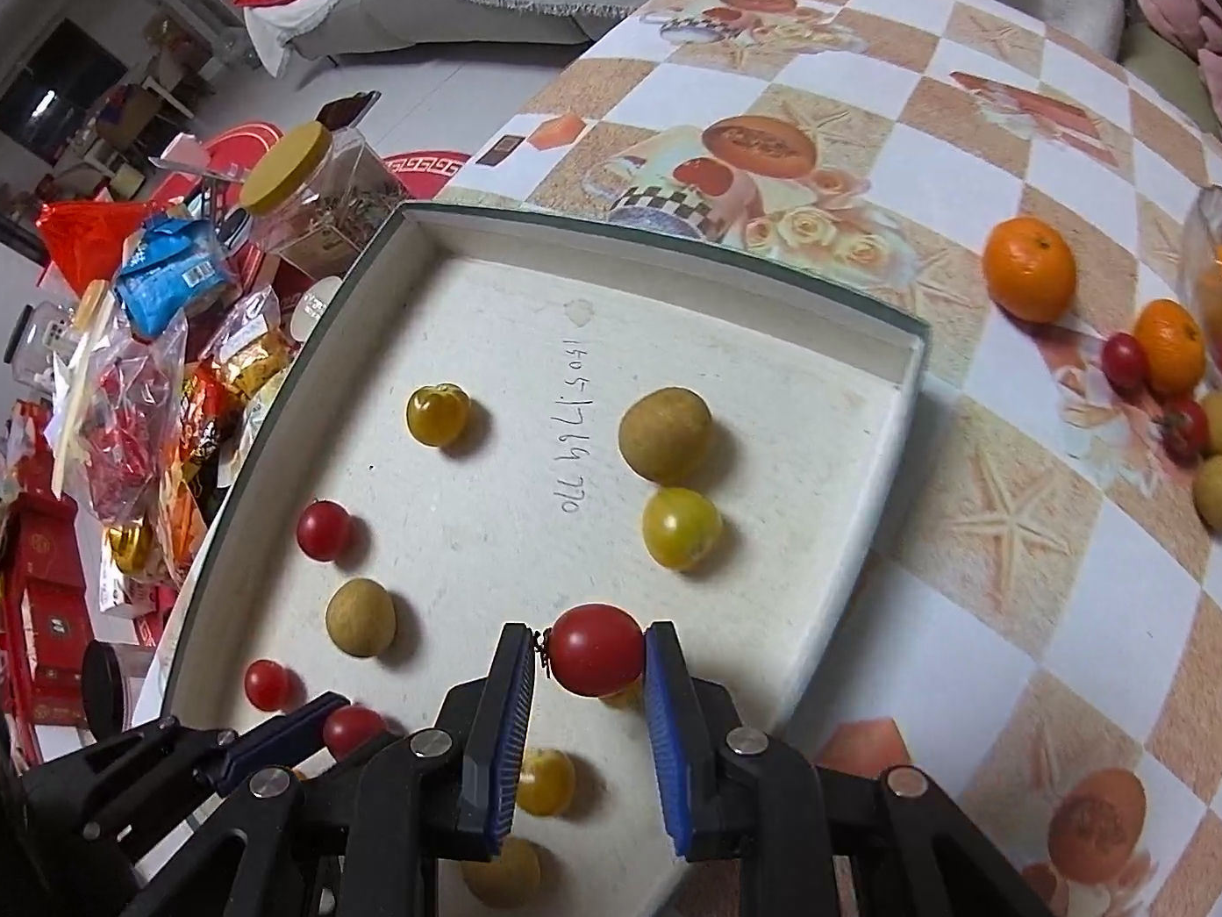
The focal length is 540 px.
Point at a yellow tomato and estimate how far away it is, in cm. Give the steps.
Pixel: (680, 527)
Endpoints: (644, 509), (714, 549)
Size in pixels = sqrt((714 - 644)^2 + (549 - 509)^2) = 81 px
Physical size: about 2.2 cm
Distance = focal length * physical size / size in pixels = 540 * 2.2 / 81 = 14.7 cm
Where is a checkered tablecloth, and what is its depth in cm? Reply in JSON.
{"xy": [994, 626], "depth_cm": 12.6}
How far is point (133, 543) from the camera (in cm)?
45.6
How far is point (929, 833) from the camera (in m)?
0.05
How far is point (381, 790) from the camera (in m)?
0.07
